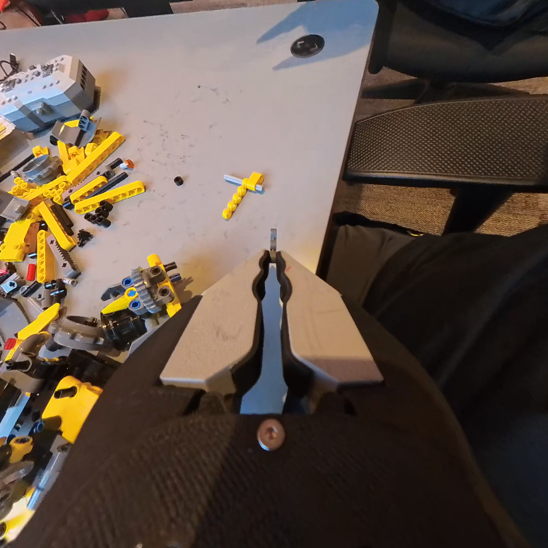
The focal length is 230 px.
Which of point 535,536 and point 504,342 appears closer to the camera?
point 535,536

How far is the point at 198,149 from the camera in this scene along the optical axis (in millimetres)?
223

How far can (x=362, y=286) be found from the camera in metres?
0.230

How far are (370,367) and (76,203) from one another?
28.0 cm

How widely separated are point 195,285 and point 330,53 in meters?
0.264

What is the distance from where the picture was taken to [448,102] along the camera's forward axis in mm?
223

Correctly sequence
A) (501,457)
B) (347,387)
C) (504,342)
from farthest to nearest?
(504,342) > (501,457) > (347,387)

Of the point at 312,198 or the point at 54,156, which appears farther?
the point at 54,156

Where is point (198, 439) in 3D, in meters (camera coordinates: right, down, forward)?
(-0.016, 0.035, 0.049)

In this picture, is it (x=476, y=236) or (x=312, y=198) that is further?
(x=476, y=236)

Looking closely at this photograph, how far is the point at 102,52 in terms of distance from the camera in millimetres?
311

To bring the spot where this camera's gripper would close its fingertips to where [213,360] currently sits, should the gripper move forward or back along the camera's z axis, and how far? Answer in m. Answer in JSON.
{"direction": "back", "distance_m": 0.082}

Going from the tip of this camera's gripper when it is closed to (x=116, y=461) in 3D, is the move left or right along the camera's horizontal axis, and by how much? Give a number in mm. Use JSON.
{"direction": "left", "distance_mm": 31}

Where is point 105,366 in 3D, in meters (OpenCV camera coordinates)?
(-0.107, 0.059, 0.147)

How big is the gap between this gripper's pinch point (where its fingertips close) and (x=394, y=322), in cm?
10.4

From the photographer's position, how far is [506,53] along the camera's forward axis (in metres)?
0.488

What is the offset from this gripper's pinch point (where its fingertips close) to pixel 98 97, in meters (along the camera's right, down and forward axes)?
(-0.213, -0.200, 0.128)

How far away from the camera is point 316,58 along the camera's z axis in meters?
0.232

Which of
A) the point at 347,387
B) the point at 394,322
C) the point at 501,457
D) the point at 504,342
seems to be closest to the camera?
the point at 347,387

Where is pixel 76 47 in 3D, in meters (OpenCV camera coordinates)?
(-0.283, -0.324, 0.329)

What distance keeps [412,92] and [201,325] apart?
1163 mm

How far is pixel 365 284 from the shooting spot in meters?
0.230

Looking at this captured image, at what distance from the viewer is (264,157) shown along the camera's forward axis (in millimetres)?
205

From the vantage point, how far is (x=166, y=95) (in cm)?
25.8

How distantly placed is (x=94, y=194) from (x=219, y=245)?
0.148 meters

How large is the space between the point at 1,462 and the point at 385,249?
30.3 centimetres

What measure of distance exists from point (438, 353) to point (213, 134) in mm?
256
